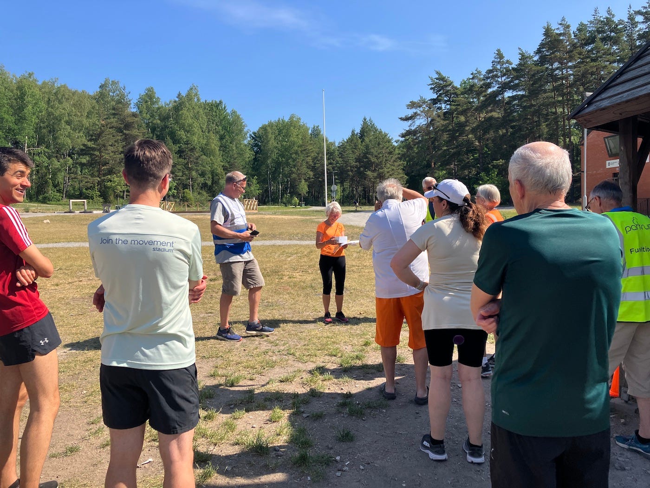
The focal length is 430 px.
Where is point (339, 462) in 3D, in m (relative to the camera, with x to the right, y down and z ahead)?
(0.10, 1.56, 3.05)

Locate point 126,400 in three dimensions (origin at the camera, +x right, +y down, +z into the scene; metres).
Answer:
(-0.91, 0.72, 1.96)

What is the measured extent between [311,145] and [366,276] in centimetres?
7135

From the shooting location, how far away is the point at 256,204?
5384cm

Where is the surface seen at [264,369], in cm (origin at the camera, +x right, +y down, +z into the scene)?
(-68, 141, 481)

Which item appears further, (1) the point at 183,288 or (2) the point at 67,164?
(2) the point at 67,164

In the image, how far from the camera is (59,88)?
59.8 meters

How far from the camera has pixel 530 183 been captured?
5.57 ft

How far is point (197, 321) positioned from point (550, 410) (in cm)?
594

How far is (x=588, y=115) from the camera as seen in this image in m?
4.21

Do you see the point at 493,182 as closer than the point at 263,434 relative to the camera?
No

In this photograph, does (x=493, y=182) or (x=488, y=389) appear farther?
(x=493, y=182)

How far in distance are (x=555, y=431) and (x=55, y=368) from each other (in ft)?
8.85

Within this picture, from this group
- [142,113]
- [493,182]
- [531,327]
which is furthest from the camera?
[142,113]

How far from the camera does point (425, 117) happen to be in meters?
58.0

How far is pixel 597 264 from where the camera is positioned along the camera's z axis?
1.56m

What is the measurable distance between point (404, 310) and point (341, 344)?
1.98 m

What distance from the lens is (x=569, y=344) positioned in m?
1.58

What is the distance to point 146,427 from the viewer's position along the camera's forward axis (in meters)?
3.64

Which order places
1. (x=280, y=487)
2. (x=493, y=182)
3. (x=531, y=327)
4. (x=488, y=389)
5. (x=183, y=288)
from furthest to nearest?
(x=493, y=182) > (x=488, y=389) > (x=280, y=487) > (x=183, y=288) > (x=531, y=327)

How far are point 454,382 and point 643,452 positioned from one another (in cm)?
166

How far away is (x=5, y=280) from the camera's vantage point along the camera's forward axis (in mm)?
2412

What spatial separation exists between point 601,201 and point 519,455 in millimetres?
2482
